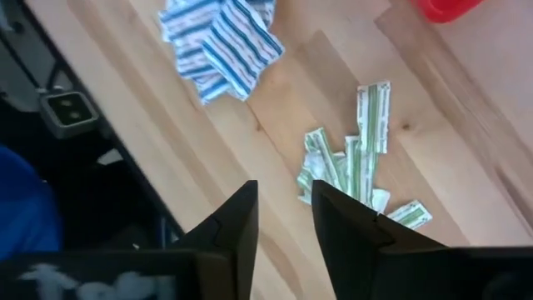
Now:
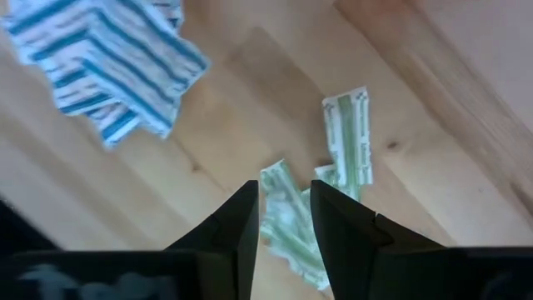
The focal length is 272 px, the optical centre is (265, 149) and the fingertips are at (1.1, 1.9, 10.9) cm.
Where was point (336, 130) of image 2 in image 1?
[364, 108]
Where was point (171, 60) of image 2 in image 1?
[259, 46]
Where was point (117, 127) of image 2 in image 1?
[212, 90]
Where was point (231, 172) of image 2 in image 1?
[283, 134]
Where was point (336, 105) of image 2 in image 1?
[367, 91]
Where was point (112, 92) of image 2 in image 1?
[215, 65]
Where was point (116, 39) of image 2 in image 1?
[227, 30]
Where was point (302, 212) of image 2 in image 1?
[331, 168]
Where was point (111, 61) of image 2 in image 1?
[220, 44]
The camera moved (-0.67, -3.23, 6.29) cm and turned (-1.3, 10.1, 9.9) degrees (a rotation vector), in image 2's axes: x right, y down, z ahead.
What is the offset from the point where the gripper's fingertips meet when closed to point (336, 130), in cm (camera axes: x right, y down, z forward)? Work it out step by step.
Match in image 1: (364, 108)
Lens distortion: small
Without the rotation = (364, 108) rotated by (1.3, -10.1, -9.9) degrees = (304, 92)
Disparity in y = 92 - 130 = -38 px
Pixels from centre = 92 - 149 = -57 px
Depth = (focal length * move down - pixels from centre * move ahead) / disparity = (272 * (-3.23) - (-57) * 6.29) / (-38) = (-878.56 - (-358.53)) / (-38) = -520.03 / (-38) = 13.7 cm
Right of the camera = (x - centre x) * depth / focal length = (336 - 265) * 13.7 / 272 = 3.6 cm
Down from the camera = (y - centre y) * depth / focal length = (130 - 149) * 13.7 / 272 = -1.0 cm
Offset = (right, down, depth) - fingertips = (3.6, -1.0, 13.7) - (1.1, 1.9, 10.9) = (2.5, -2.9, 2.8) cm
Between the fingers? no
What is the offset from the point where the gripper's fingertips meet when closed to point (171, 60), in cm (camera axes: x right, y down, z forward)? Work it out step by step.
Match in image 1: (259, 46)
Lens distortion: small, but the shift is too small to rely on once the turn is undone
Depth by eye: about 12.7 cm
Right of the camera = (x - centre x) * depth / focal length = (171 - 265) * 12.7 / 272 = -4.4 cm
Down from the camera = (y - centre y) * depth / focal length = (60 - 149) * 12.7 / 272 = -4.2 cm
Offset = (right, down, depth) - fingertips = (-4.4, -4.2, 12.7) - (1.1, 1.9, 10.9) = (-5.5, -6.1, 1.8) cm
Between the fingers? no
